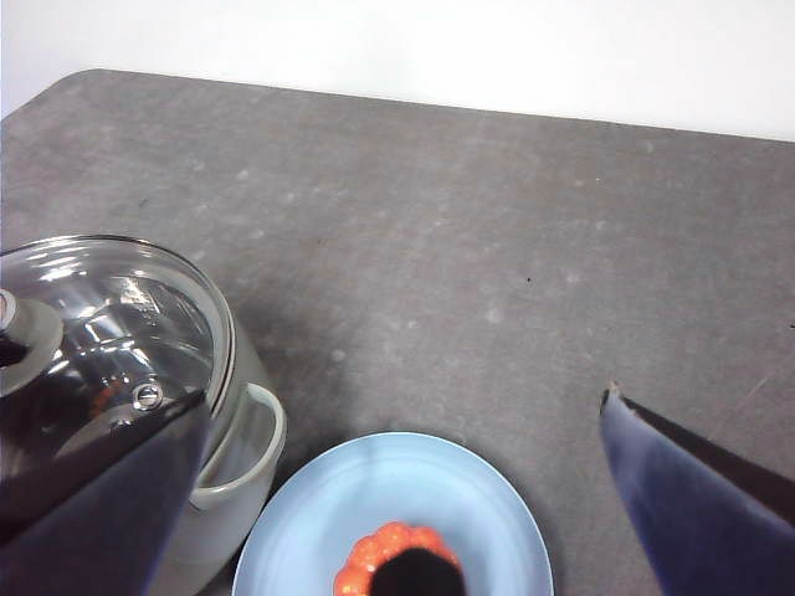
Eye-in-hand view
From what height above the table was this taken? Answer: around 40.1 centimeters
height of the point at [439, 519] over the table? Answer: around 0.0 centimeters
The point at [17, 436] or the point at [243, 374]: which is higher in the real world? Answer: the point at [243, 374]
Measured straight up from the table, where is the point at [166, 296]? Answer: around 11.2 centimeters
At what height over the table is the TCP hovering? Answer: around 28.3 centimeters
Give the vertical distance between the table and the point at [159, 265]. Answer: around 13.2 centimeters
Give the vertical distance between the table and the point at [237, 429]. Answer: around 11.3 centimeters
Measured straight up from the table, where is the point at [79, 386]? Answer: around 5.2 centimeters
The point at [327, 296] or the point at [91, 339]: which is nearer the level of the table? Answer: the point at [327, 296]
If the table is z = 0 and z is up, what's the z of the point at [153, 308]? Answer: around 9.8 centimeters
